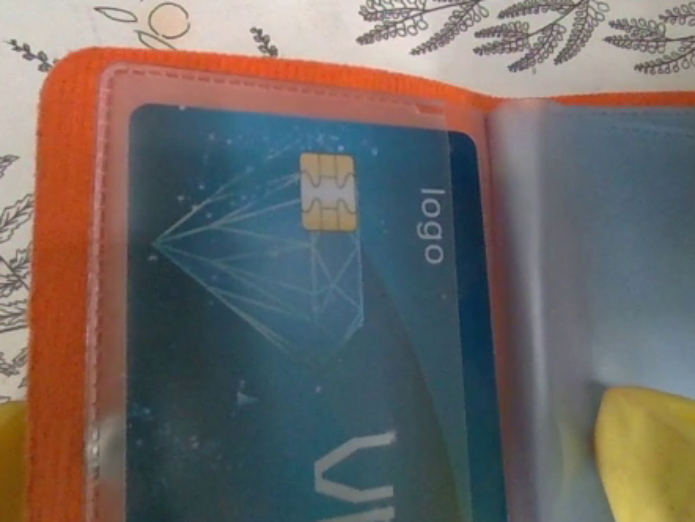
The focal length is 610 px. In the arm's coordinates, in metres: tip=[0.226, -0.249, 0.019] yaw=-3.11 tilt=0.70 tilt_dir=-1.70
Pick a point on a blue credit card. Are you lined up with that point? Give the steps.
Blue credit card: pixel (275, 341)
Where the gripper would land if it went straight down: (323, 424)
Offset right in the picture ≈ -0.009 m
Offset up in the picture ≈ 0.012 m
Picture right, in the arm's axes = (cos(yaw), sin(yaw)) = (cos(-3.11), sin(-3.11)) = (-1.000, -0.032)
Picture up, in the arm's axes = (-sin(yaw), cos(yaw)) = (0.032, -1.000)
Move = offset right × picture right + offset up × picture up = -0.009 × (-1.000, -0.032) + 0.012 × (0.032, -1.000) = (0.009, -0.012) m
Goal = tip + move = (0.226, -0.249) + (0.009, -0.012) = (0.235, -0.261) m
Distance to move = √(0.009² + (-0.012)²) = 0.015 m
Lined up (within 0.02 m)? 0.015 < 0.02, so yes
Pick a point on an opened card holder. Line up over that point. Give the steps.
Opened card holder: pixel (63, 294)
Where the gripper would land if it went straight down: (323, 424)
Offset right in the picture ≈ -0.034 m
Offset up in the picture ≈ 0.018 m
Picture right, in the arm's axes = (cos(yaw), sin(yaw)) = (cos(-3.11), sin(-3.11)) = (-1.000, -0.032)
Picture up, in the arm's axes = (-sin(yaw), cos(yaw)) = (0.032, -1.000)
Move = offset right × picture right + offset up × picture up = -0.034 × (-1.000, -0.032) + 0.018 × (0.032, -1.000) = (0.035, -0.017) m
Goal = tip + move = (0.226, -0.249) + (0.035, -0.017) = (0.261, -0.266) m
Distance to move = √(0.035² + (-0.017)²) = 0.039 m
Lined up before moving (within 0.02 m)? 0.039 ≥ 0.02, so no
